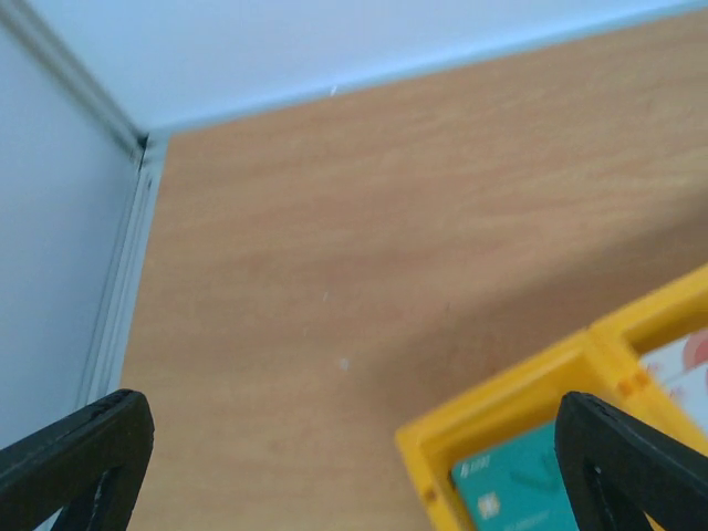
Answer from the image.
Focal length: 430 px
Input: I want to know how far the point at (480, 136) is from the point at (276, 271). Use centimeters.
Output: 23.1 centimeters
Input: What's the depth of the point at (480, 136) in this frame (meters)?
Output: 0.412 meters
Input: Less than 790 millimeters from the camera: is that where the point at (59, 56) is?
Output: Yes
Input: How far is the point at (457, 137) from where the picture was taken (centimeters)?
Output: 41.8 centimeters
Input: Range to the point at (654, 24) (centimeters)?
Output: 42.9 centimeters
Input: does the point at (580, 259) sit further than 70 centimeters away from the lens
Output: No
